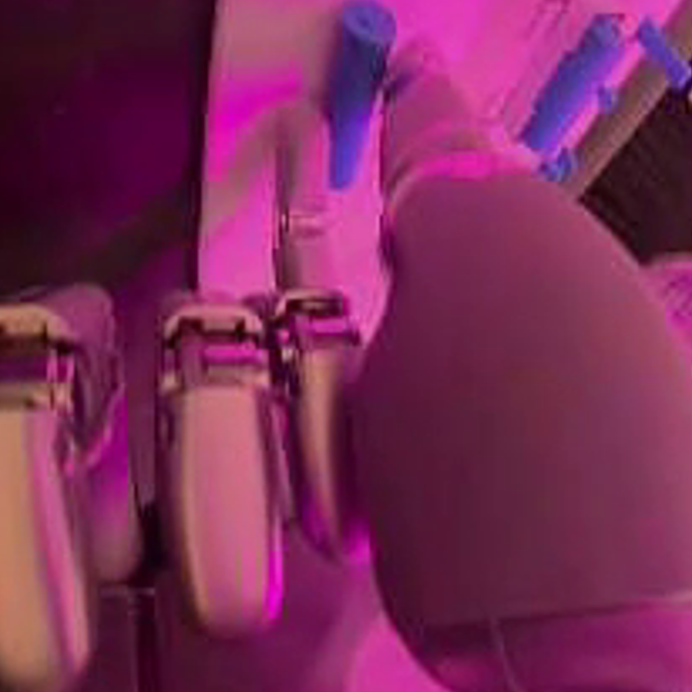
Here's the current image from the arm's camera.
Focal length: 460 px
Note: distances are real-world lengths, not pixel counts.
distance from the spot at pixel (122, 72) to the spot at pixel (209, 21): 0.8in
distance from the spot at pixel (122, 146) to the spot at pixel (280, 31): 1.7in
distance from the spot at pixel (263, 65) to the spot at pixel (377, 55): 1.1in
